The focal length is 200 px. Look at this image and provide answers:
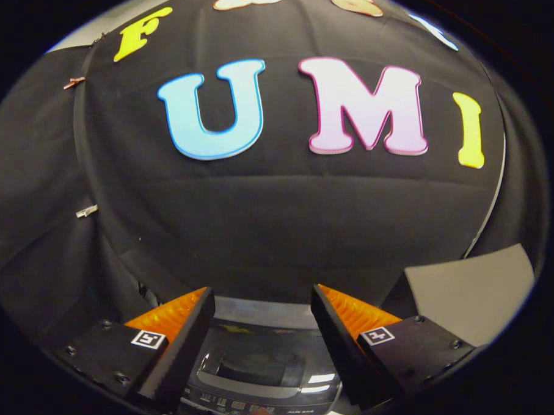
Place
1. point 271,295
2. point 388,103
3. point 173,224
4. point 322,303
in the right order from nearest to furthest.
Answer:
1. point 322,303
2. point 388,103
3. point 173,224
4. point 271,295

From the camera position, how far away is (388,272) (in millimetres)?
660

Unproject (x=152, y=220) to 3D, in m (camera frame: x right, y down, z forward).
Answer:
(-0.477, 0.053, 0.663)

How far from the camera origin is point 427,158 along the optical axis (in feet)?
1.461

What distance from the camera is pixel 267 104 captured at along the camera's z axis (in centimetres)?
44.7

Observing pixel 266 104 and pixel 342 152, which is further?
pixel 342 152

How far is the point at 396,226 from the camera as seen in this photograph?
0.558 m

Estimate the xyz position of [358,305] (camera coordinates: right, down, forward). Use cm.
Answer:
(5.3, 7.0, 10.5)

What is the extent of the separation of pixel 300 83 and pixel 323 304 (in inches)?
20.72

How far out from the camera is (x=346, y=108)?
43.0 cm

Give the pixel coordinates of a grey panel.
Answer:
[469, 289]

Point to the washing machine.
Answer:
[264, 375]

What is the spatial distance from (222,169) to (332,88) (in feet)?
1.298

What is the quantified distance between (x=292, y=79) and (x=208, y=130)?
0.276 metres

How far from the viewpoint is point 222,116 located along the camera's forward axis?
0.470 metres

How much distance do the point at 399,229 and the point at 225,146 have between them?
23.78 inches

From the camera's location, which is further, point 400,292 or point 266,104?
point 266,104

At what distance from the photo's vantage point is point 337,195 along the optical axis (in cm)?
54.0

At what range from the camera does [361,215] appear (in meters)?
0.558
